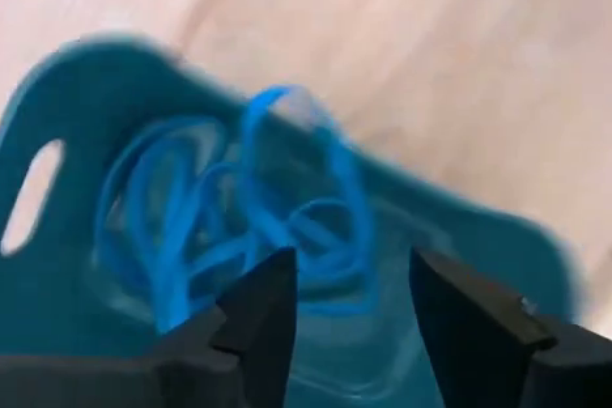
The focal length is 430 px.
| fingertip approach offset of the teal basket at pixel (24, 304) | 0.4 in |
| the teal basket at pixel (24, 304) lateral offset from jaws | Left: 3.8 in |
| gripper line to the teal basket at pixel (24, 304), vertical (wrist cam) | Down: 0.7 in |
